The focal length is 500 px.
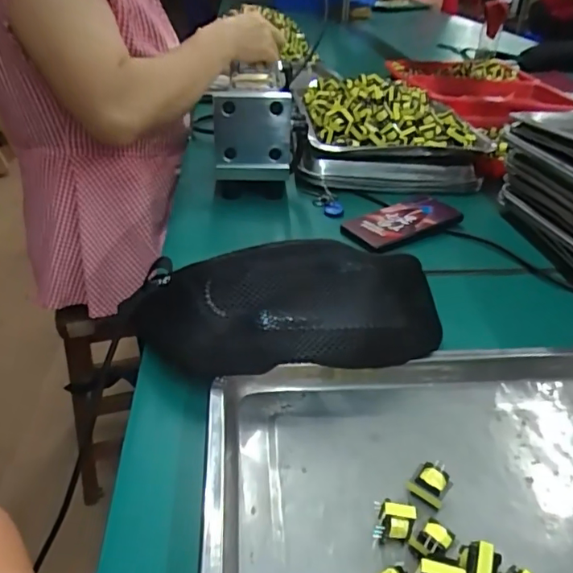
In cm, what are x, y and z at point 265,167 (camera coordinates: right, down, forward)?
(-3.0, -16.7, 70.8)

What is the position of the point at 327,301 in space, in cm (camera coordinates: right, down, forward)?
(3.5, 1.3, 42.8)

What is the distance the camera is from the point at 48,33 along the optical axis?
24.48 inches

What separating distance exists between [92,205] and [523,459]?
0.691 metres

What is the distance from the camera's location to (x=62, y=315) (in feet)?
2.977

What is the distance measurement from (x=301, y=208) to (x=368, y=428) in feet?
1.333

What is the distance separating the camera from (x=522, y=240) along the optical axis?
664mm

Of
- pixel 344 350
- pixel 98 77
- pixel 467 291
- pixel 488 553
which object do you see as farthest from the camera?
pixel 98 77

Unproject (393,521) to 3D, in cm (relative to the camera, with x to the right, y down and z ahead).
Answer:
(6.5, 14.2, 30.4)

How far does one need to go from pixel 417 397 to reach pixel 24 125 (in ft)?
2.327

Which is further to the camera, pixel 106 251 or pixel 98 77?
pixel 106 251

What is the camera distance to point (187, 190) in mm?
779

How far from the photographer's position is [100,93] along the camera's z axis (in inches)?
25.21

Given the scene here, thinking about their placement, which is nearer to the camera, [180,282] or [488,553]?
[488,553]

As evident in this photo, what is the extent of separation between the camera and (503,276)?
57.4 centimetres

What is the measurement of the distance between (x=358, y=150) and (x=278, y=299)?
0.424 metres

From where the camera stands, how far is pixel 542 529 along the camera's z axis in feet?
1.087

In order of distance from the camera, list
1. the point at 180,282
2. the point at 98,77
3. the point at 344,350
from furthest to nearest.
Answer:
the point at 98,77 → the point at 180,282 → the point at 344,350

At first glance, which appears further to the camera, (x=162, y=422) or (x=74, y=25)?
(x=74, y=25)

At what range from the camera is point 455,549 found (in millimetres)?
300

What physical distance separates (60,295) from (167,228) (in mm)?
214

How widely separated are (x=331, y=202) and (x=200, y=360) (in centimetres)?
40.3

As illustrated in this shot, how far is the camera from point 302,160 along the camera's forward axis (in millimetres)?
756
